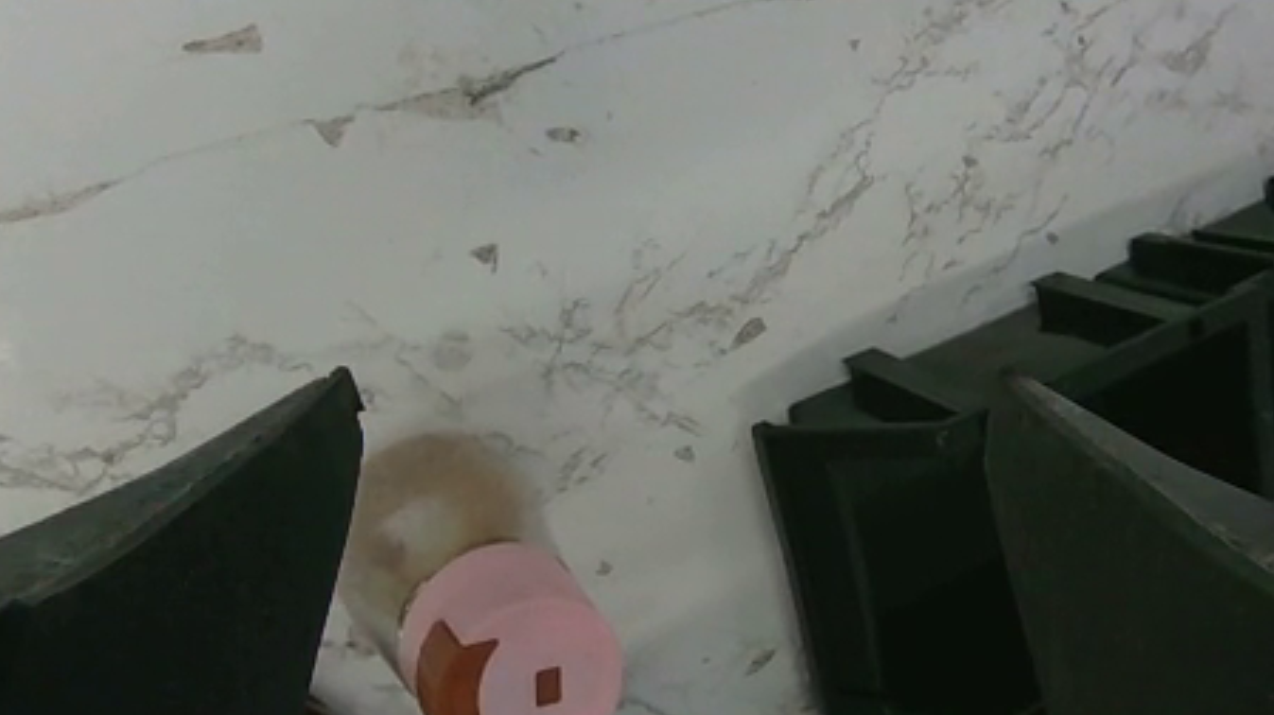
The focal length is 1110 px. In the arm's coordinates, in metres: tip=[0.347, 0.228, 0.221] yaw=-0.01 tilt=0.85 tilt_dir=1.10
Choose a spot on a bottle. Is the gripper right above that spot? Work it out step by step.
Bottle: at (452, 580)
Going straight down, the gripper lands at: (359, 249)
Error right in the image ≈ 0.003 m
Error up in the image ≈ -0.073 m
Image right, in the arm's axes = (cos(yaw), sin(yaw)) = (cos(-0.01), sin(-0.01)) = (1.000, -0.010)
Image up, in the arm's axes = (-sin(yaw), cos(yaw)) = (0.010, 1.000)
Move = error right × image right + error up × image up = 0.003 × (1.000, -0.010) + (-0.073) × (0.010, 1.000) = (0.002, -0.073) m
New position = tip + move = (0.347, 0.228) + (0.002, -0.073) = (0.349, 0.155) m
Distance to move = √(0.002² + (-0.073)²) = 0.073 m
Lined up (within 0.02 m)? 0.073 ≥ 0.02, so no
